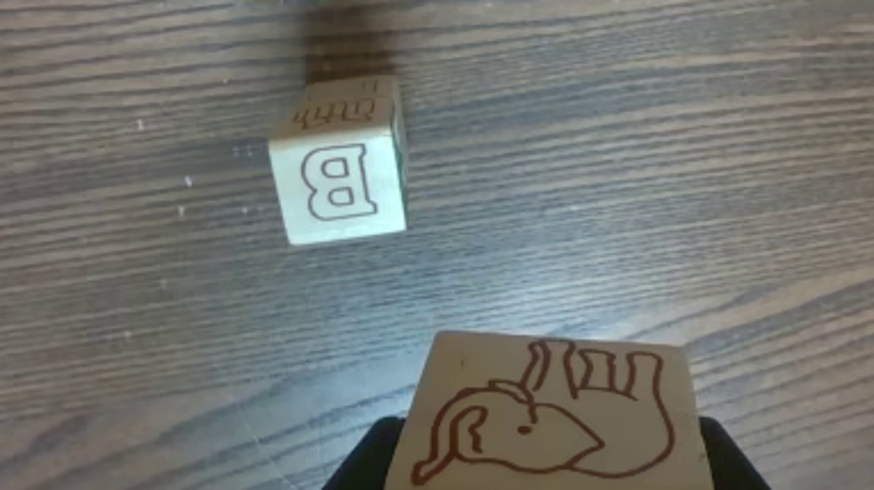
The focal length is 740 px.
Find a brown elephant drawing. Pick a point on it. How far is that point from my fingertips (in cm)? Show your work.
Where the fingertips would meet: pixel (519, 462), depth ≈ 9.5 cm
Brown elephant drawing: pixel (573, 418), depth ≈ 8.1 cm
Ahead = object depth - fingertip depth = 8.1 - 9.5 = -1.4 cm
Right of the fingertips ≈ 0.6 cm
Down from the fingertips ≈ -1.0 cm
Straight-line distance = sqrt(ahead^2 + right^2 + down^2) = sqrt((-1.4)^2 + 0.6^2 + (-1.0)^2) = 1.8 cm
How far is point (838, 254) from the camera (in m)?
0.287
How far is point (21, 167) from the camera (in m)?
0.231
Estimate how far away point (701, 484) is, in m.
0.075
